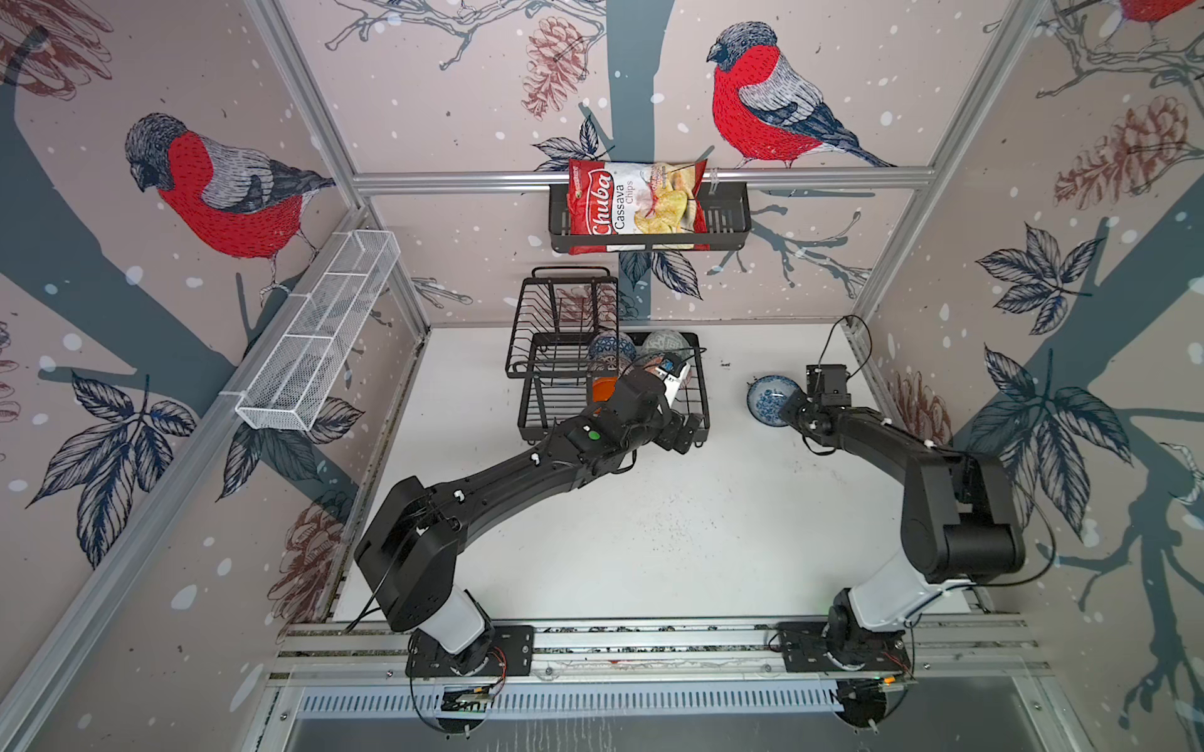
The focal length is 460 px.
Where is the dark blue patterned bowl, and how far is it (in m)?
(612, 348), 1.140 m
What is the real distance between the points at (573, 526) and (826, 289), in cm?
89.6
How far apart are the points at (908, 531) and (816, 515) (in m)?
0.419
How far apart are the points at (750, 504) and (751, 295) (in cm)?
58.4
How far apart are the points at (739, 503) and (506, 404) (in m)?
0.565
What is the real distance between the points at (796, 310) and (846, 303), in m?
0.129
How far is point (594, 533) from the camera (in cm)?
86.7
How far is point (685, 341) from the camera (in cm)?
109.0
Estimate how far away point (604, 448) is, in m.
0.587
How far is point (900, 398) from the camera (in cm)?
111.1
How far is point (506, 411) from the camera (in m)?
1.076
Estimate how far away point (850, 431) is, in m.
0.670
